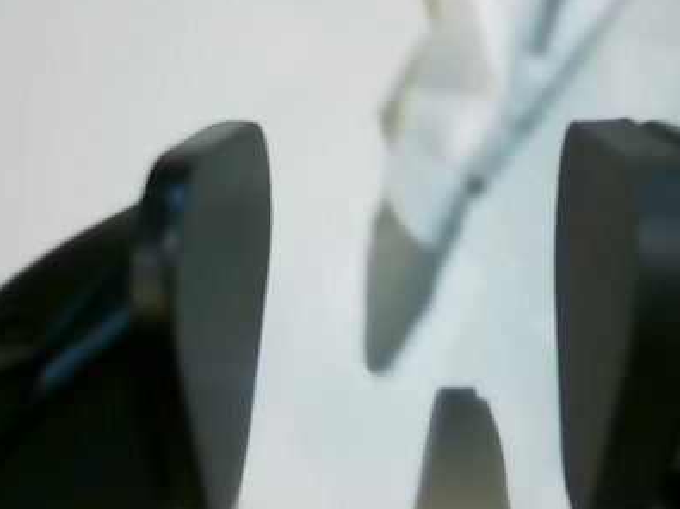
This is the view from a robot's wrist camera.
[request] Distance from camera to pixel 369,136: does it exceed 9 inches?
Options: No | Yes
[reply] No
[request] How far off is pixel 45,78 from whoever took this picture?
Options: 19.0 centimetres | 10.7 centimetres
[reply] 19.0 centimetres
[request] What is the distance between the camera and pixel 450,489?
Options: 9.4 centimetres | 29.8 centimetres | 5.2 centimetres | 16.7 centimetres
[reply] 16.7 centimetres
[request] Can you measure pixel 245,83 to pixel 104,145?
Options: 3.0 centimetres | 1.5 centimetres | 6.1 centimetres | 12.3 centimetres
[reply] 3.0 centimetres
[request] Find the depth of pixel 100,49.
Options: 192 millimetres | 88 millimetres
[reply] 192 millimetres
